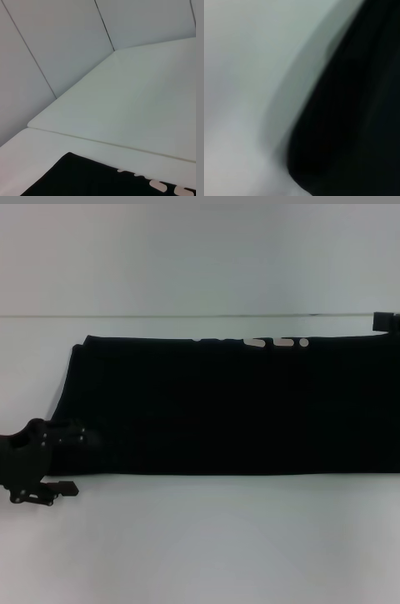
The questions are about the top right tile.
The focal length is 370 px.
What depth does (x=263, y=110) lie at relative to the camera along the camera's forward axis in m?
0.165

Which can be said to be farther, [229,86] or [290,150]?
[290,150]

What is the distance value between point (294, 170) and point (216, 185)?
4.8cm

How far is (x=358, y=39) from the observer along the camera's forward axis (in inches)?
8.07

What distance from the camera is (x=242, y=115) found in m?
0.156

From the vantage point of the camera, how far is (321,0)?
0.599 ft

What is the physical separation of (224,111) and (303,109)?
0.166 feet

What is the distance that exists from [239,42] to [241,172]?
5.6cm

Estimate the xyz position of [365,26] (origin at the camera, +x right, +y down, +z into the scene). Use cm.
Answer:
(3.6, -4.1, 20.9)

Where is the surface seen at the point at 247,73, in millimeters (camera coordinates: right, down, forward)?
(-23, -10, 154)

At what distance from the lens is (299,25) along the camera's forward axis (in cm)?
17.3

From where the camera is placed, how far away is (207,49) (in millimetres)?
137

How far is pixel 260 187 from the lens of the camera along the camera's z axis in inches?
6.78

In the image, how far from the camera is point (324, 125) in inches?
7.74

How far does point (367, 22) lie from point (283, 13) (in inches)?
2.60

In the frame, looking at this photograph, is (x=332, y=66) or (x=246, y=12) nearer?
(x=246, y=12)

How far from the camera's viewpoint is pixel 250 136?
6.36 inches

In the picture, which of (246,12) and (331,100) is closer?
(246,12)

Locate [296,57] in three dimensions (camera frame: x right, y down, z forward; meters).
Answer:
(-0.003, -0.020, 0.175)

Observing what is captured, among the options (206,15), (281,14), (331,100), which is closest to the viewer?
(206,15)

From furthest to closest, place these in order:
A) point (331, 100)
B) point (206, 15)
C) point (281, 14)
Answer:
point (331, 100)
point (281, 14)
point (206, 15)

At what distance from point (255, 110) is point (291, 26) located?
42 millimetres
